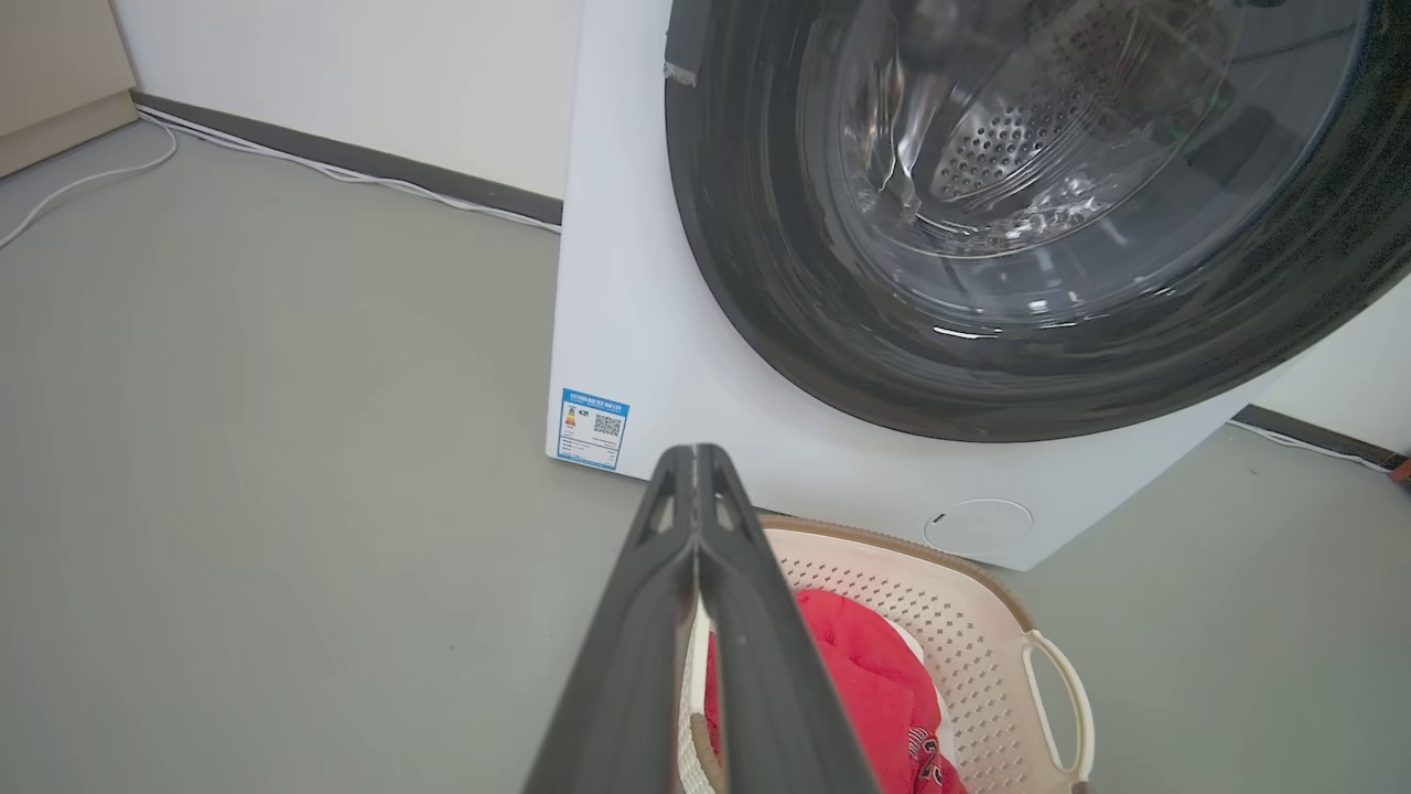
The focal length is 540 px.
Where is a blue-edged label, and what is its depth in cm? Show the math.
Location: (590, 417)
Opposite edges: (559, 423), (622, 437)
Size in the image = √((622 - 559)² + (437 - 423)²) = 65 px
Real size ≈ 7.3 cm
Depth = focal length × real size / size in the image = 540 × 7.3 / 65 = 60.6 cm
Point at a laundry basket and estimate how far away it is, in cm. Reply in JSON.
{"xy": [918, 586], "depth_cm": 52.7}
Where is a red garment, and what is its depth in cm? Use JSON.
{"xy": [879, 676], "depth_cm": 46.9}
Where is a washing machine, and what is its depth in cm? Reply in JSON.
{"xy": [972, 229], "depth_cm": 42.0}
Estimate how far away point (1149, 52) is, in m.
0.322
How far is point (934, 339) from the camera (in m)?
0.443
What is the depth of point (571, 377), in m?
0.566
